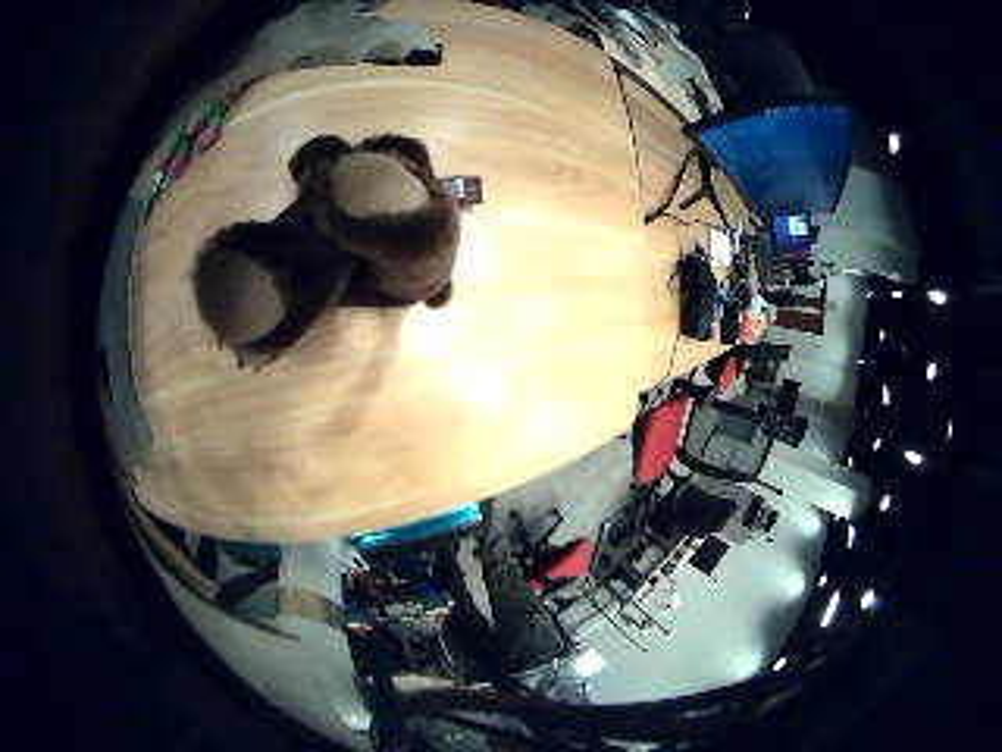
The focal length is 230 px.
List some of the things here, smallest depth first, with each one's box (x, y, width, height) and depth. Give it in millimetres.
- black bag: [679, 248, 38, 94]; 441 mm
- black tripod stand: [645, 147, 85, 82]; 489 mm
- red chair: [633, 395, 59, 91]; 1023 mm
- red chair: [717, 354, 25, 44]; 1594 mm
- black office chair: [648, 476, 88, 63]; 1618 mm

